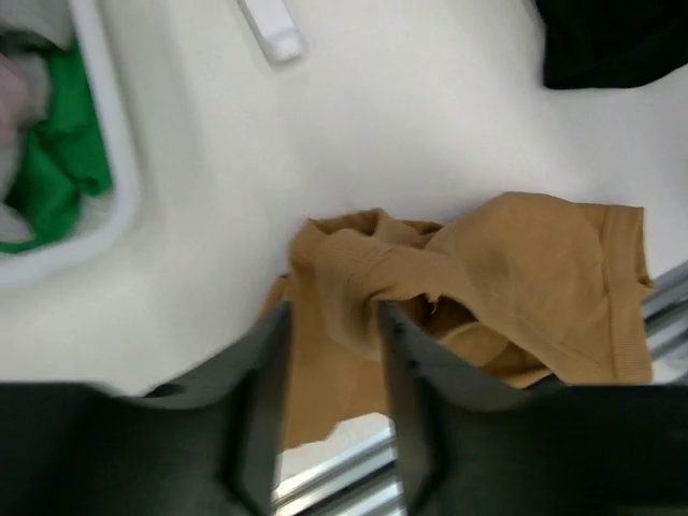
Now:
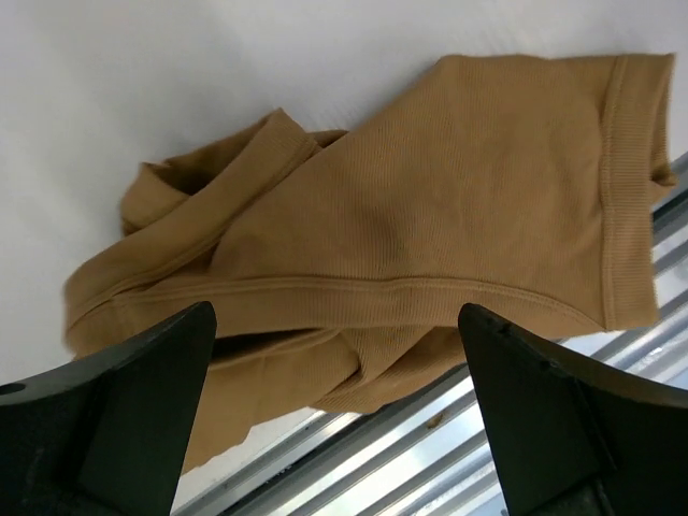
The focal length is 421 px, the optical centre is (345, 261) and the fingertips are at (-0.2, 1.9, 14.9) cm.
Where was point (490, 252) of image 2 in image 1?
[536, 309]
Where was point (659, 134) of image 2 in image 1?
[640, 256]
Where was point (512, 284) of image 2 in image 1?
[551, 336]
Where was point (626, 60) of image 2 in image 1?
[614, 208]
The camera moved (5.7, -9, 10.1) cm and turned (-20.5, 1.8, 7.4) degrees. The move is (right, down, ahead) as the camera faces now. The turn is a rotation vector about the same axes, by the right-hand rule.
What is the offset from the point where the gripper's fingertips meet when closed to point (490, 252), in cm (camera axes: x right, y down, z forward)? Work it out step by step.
Match in image 1: (536, 309)
Lens distortion: small
With the camera's turn undone = (536, 309) rotated by (20.5, -1.8, -7.4) degrees = (521, 132)
Disparity in y = 132 - 252 = -120 px
Pixels from centre = 132 - 261 = -129 px
Depth = (focal length × move down - pixels from centre × move ahead) / disparity = (421 × (-9) - (-129) × 10.1) / (-120) = (-3789 - (-1302.9)) / (-120) = -2486.1 / (-120) = 20.7 cm
Right of the camera = (x - centre x) × depth / focal length = (490 - 345) × 20.7 / 421 = 7.1 cm
Down from the camera = (y - centre y) × depth / focal length = (252 - 261) × 20.7 / 421 = -0.4 cm
Offset = (right, down, depth) - fingertips = (7.1, -0.4, 20.7) - (-0.2, 1.9, 14.9) = (7.3, -2.3, 5.8) cm
Between the fingers? no
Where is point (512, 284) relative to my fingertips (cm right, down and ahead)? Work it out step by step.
Match in image 1: (551, 336)
Lens distortion: small
With the camera's turn undone = (551, 336) rotated by (20.5, -1.8, -7.4) degrees = (535, 158)
Disparity in y = 158 - 284 = -126 px
Pixels from centre = 158 - 261 = -103 px
Depth = (focal length × move down - pixels from centre × move ahead) / disparity = (421 × (-9) - (-103) × 10.1) / (-126) = (-3789 - (-1040.3)) / (-126) = -2748.7 / (-126) = 21.8 cm
Right of the camera = (x - centre x) × depth / focal length = (512 - 345) × 21.8 / 421 = 8.6 cm
Down from the camera = (y - centre y) × depth / focal length = (284 - 261) × 21.8 / 421 = 1.2 cm
Offset = (right, down, depth) - fingertips = (8.6, 1.2, 21.8) - (-0.2, 1.9, 14.9) = (8.8, -0.7, 6.9) cm
Between the fingers? no
